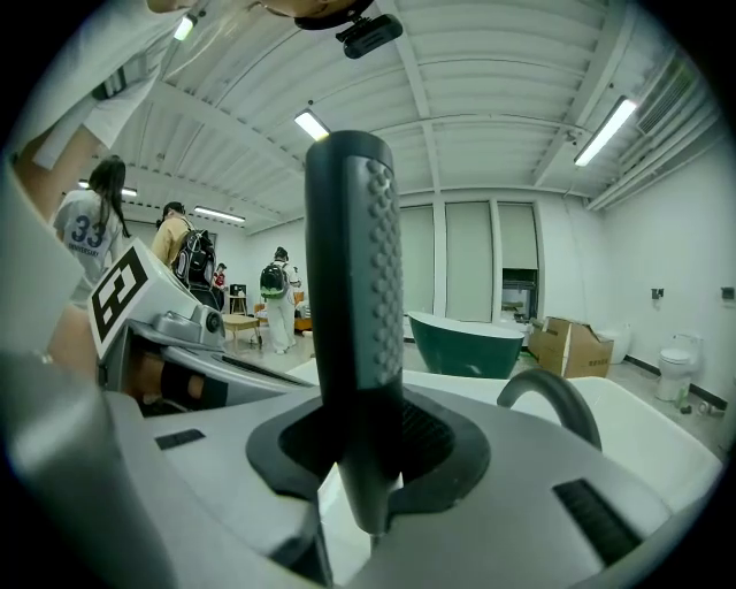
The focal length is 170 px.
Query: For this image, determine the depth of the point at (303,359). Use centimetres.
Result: 227.8cm
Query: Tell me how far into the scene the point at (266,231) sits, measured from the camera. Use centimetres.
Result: 444.2cm
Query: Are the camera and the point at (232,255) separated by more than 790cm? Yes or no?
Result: no
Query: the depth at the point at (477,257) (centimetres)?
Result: 266.4cm
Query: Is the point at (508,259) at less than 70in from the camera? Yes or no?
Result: no
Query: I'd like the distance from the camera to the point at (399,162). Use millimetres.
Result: 2260mm
